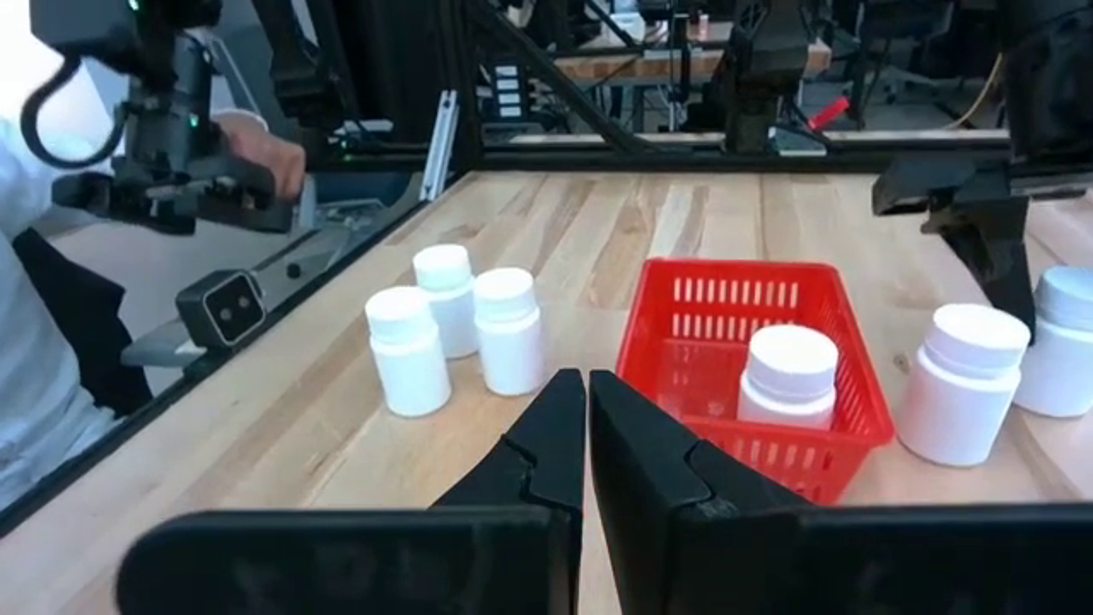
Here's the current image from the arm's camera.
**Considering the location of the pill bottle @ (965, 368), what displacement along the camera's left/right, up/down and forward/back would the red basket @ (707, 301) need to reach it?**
8.1cm right, then 3.0cm down, then 11.5cm back

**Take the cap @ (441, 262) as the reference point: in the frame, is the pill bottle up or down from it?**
down

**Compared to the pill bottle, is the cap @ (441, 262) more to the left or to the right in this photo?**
left

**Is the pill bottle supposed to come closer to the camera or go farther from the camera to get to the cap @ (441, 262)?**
farther

